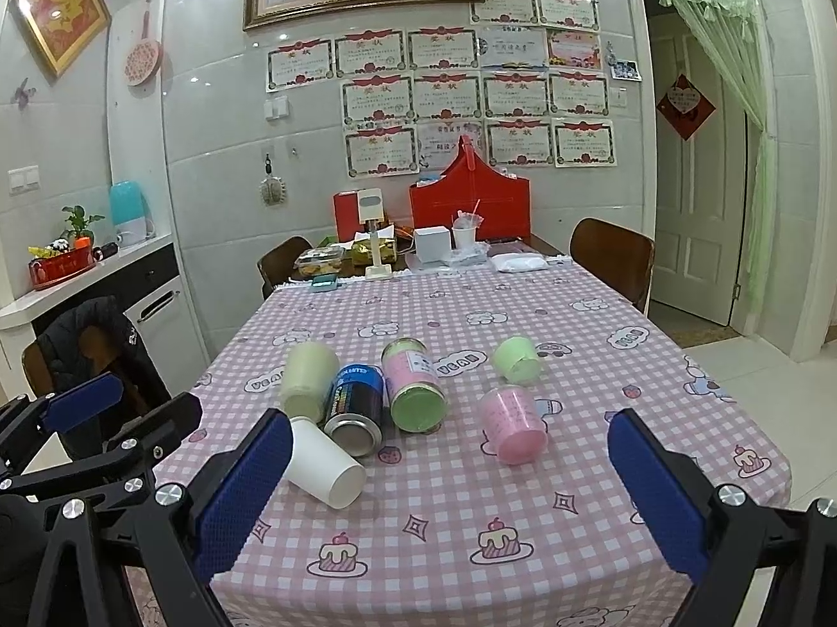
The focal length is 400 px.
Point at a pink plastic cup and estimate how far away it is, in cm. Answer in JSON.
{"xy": [508, 417], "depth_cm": 39.3}
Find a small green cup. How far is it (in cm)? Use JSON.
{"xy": [515, 359], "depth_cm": 51.6}
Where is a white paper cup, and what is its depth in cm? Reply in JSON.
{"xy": [323, 470], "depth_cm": 33.4}
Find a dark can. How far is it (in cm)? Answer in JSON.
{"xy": [355, 397], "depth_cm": 42.8}
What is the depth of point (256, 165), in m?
1.391
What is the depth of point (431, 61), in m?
1.325
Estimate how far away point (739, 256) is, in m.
1.908
